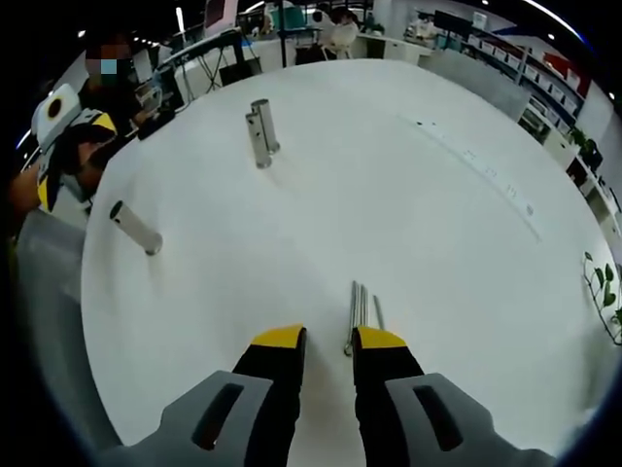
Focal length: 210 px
measured depth of point column 419, row 209:
0.178 m
point column 394, row 273 to point column 370, row 255 dist:
0.023 m
nearer the camera, point column 207, row 134 or point column 382, row 70:
Point column 207, row 134
point column 341, row 399 distance from lens:
0.102 m
range to point column 308, row 203:
0.181 m
